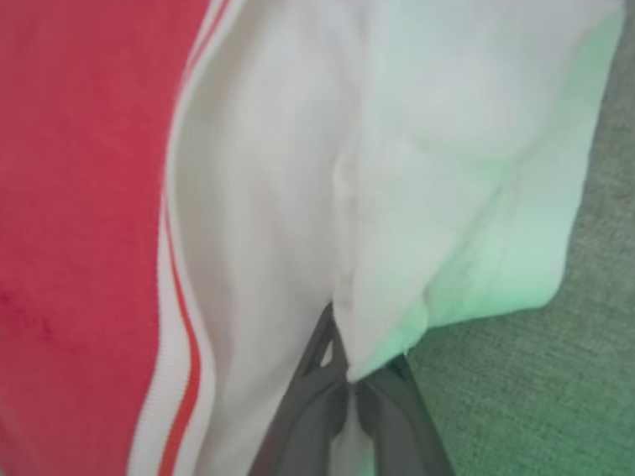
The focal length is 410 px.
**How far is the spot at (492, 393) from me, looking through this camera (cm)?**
7.8

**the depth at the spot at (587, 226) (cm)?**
7.1

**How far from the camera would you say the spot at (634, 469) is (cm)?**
6.9

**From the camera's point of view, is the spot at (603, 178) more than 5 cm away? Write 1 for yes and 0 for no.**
1

